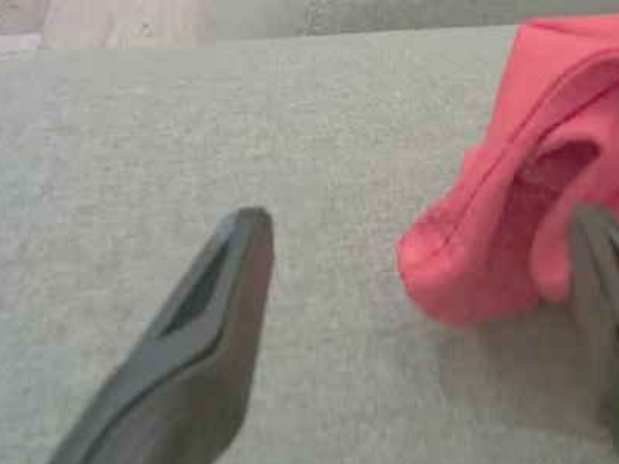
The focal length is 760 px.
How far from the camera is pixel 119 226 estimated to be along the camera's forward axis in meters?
0.22

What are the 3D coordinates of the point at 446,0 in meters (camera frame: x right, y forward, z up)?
(0.091, 0.486, 0.154)

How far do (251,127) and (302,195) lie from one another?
4.7cm

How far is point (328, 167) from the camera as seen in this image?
0.789ft

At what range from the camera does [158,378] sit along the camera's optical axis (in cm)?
8.0

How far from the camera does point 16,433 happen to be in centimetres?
17.2

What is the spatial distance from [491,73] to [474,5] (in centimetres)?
21.5

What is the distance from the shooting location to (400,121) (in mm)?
263

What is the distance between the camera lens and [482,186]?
0.15 m

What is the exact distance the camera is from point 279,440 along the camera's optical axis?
0.547 ft

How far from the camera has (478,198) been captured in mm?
151

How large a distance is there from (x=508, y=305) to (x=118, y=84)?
191 mm

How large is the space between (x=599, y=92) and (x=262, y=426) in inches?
3.92

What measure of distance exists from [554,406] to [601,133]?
6.7 cm

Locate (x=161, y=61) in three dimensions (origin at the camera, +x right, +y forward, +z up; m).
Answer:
(-0.060, 0.318, 0.071)

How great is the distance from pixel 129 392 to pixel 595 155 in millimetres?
98

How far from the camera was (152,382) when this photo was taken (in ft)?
0.26

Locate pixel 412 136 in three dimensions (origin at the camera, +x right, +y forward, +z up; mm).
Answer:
(35, 255, 33)
